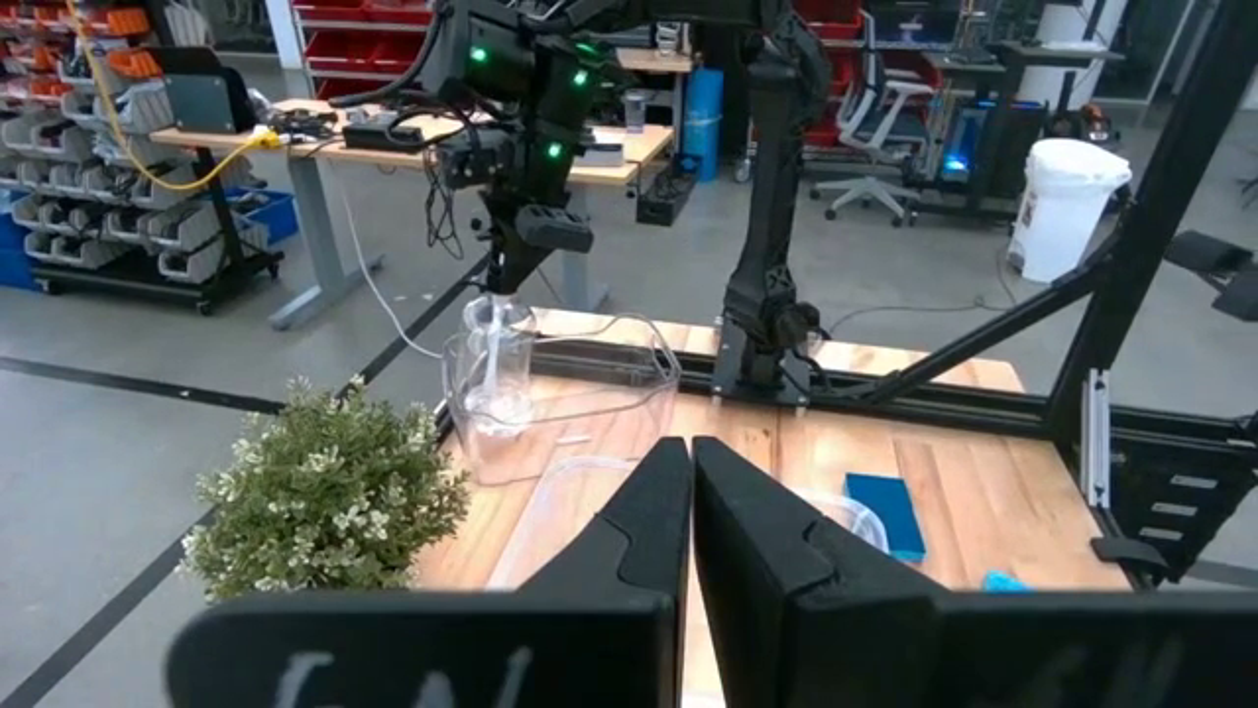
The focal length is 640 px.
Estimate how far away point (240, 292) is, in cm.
292.6
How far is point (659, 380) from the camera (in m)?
0.856
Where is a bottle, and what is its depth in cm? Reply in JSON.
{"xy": [500, 323], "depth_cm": 66.2}
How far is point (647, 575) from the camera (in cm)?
6.2
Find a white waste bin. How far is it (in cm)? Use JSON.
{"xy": [1076, 174], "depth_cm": 284.8}
